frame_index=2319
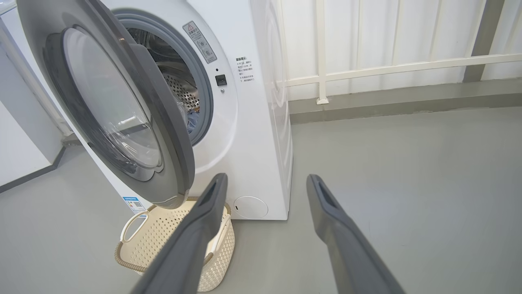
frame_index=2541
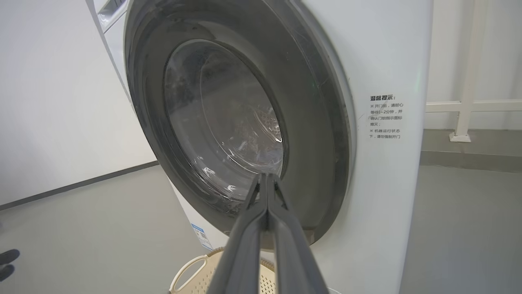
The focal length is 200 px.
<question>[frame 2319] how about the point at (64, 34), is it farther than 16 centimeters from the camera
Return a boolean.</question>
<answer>True</answer>
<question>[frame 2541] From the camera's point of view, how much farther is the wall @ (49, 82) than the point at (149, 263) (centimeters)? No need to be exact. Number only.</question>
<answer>53</answer>
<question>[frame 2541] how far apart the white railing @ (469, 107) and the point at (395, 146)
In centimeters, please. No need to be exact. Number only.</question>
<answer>85</answer>
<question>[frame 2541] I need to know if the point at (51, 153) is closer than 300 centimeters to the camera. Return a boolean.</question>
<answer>True</answer>
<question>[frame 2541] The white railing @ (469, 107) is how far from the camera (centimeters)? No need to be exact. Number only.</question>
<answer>72</answer>
